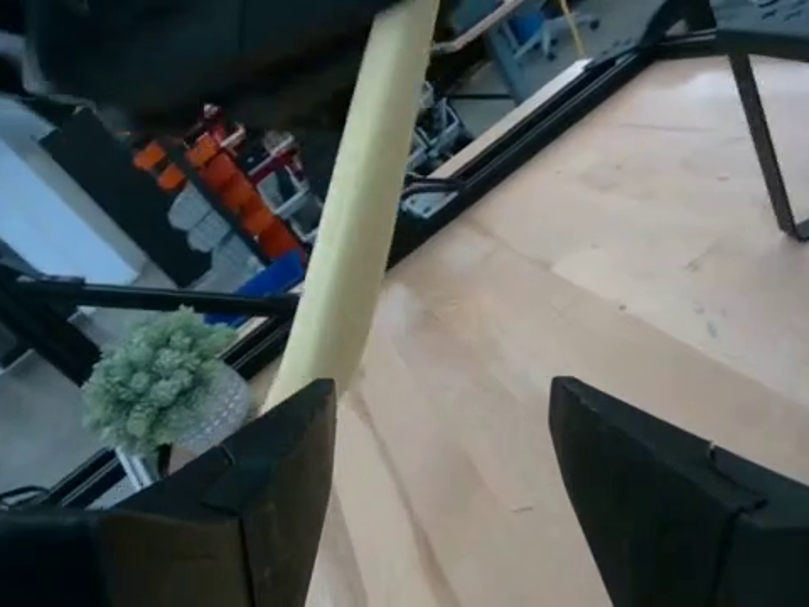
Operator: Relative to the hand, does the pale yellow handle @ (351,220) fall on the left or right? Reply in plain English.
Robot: In the photo, the pale yellow handle @ (351,220) is found to the left of the gripper.
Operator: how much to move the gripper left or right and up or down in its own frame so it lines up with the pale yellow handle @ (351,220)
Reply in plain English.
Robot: To center the pale yellow handle @ (351,220) on the tool axis, the gripper moves 1.8 centimeters left and 3.4 centimeters up.
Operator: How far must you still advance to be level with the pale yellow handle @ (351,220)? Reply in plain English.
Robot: The axial distance from the jaws to the pale yellow handle @ (351,220) is 1.2 centimeters.
